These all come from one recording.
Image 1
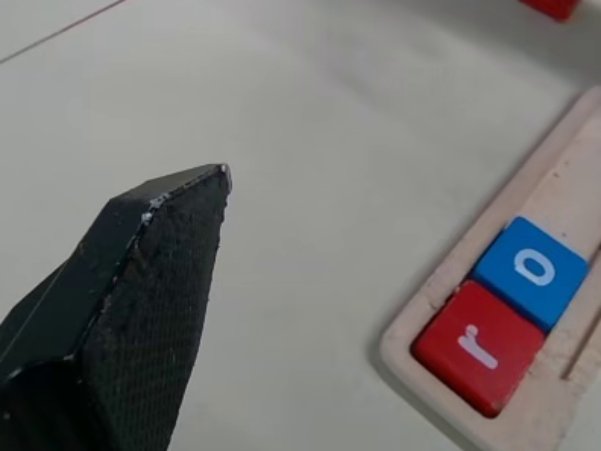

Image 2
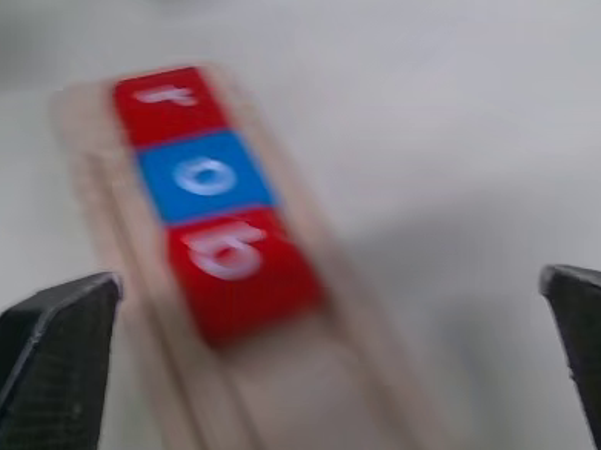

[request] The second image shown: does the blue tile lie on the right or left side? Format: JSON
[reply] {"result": "left"}
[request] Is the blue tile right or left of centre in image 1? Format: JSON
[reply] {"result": "right"}
